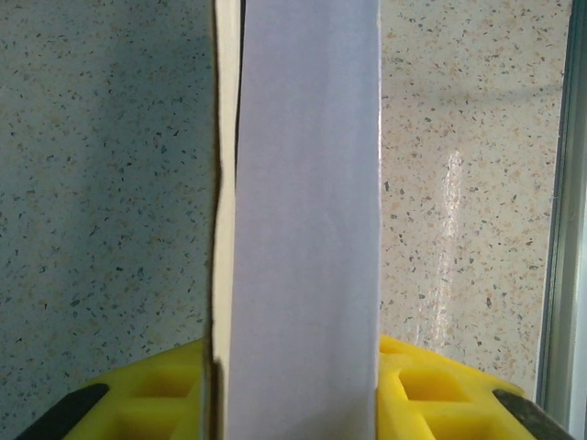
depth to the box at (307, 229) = 6.4 centimeters
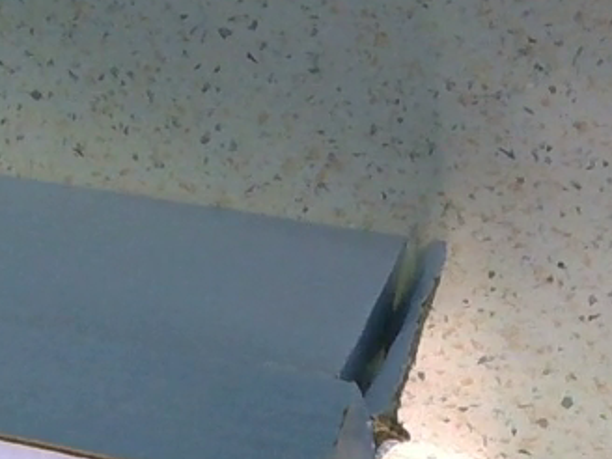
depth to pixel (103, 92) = 24.9 centimeters
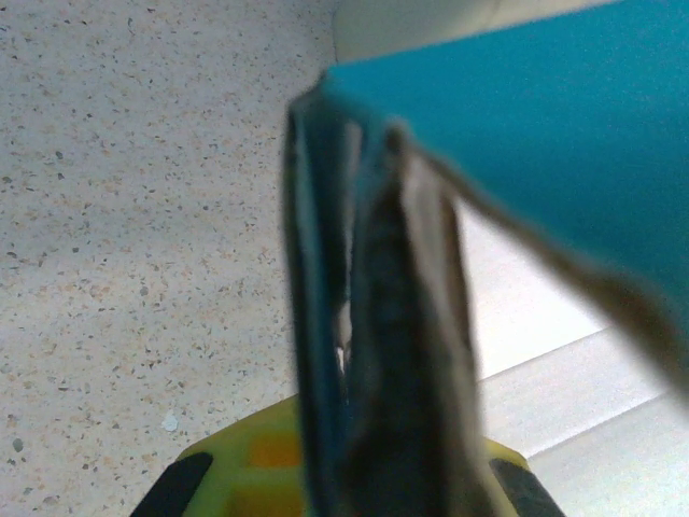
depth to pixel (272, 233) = 28.1 centimeters
